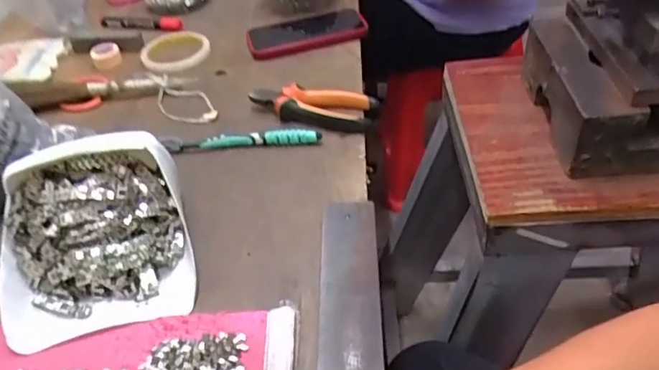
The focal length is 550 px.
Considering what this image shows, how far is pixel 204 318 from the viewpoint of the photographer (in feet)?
1.429

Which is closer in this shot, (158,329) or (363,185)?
(158,329)

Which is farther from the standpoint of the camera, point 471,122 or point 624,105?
point 471,122

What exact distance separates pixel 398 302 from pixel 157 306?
0.855 metres

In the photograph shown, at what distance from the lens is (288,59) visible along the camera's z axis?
75.9 centimetres

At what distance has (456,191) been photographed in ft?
3.042

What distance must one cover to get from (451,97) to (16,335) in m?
0.550

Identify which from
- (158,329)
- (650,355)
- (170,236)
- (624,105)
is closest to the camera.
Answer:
(650,355)

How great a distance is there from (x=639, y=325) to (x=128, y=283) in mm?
390

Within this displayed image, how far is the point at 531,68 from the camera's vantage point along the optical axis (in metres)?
0.665

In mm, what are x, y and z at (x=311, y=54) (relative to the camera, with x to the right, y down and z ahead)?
(-24, -181, 763)

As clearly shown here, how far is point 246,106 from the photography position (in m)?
0.661

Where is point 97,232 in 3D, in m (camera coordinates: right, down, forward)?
(-0.197, 0.041, 0.465)

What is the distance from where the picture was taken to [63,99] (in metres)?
0.699

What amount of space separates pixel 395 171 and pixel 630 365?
1.305 m

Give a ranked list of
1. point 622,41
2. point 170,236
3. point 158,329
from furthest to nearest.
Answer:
1. point 622,41
2. point 170,236
3. point 158,329

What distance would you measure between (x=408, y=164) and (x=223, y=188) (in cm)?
112.4

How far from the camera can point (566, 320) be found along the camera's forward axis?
1.235m

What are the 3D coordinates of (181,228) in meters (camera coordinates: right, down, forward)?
(-0.133, 0.039, 0.495)

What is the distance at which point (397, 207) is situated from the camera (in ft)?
5.132

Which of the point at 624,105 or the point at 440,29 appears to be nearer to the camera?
the point at 624,105

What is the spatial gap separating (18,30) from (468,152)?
2.540 ft

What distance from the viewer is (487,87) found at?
73.5 cm
